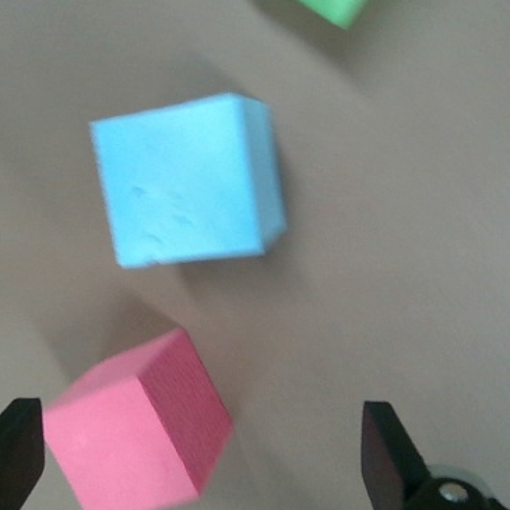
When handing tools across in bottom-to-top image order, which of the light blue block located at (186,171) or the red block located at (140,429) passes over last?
the light blue block
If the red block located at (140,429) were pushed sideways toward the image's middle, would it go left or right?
right
